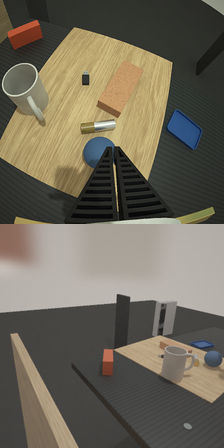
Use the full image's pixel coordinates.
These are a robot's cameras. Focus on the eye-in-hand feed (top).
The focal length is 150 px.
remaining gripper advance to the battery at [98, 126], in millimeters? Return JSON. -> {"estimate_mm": 142}
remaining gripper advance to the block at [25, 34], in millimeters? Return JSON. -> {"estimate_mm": 327}
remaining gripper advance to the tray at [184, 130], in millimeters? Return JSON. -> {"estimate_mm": 165}
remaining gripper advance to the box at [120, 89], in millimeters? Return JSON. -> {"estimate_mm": 202}
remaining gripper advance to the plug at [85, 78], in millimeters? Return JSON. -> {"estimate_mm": 241}
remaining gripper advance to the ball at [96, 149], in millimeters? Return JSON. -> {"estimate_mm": 76}
